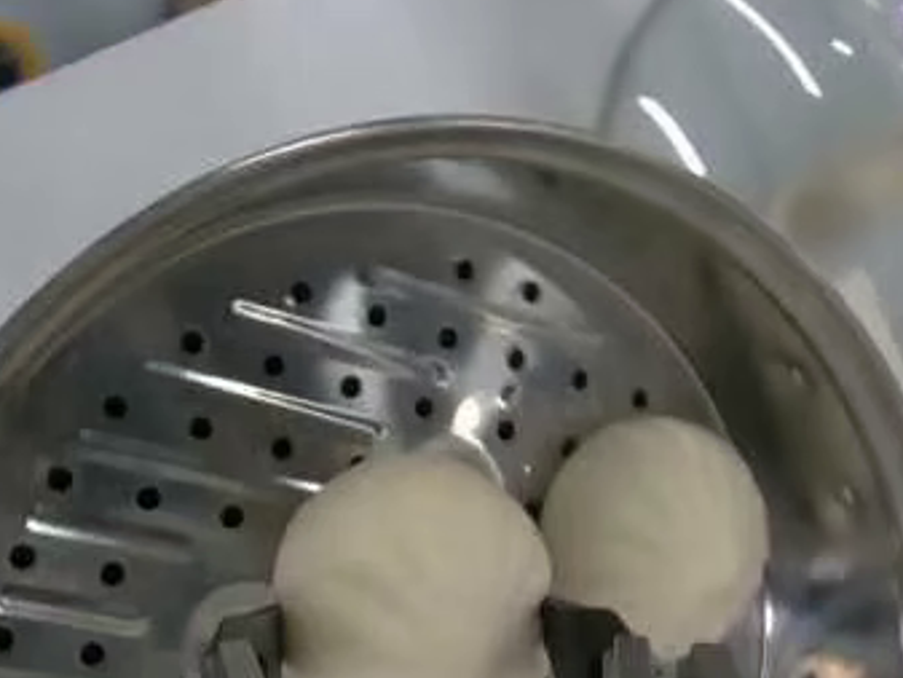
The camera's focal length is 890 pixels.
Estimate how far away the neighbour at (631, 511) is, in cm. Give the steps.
Real size ≈ 6.8 cm
Opposite edges: (562, 470), (759, 588)
Apparent size = √((759 − 562)² + (588 − 470)²) = 230 px
Depth = focal length × real size / apparent size = 890 × 6.8 / 230 = 26.3 cm
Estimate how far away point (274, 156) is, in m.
0.19
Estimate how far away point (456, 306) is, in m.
0.28
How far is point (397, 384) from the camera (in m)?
0.27
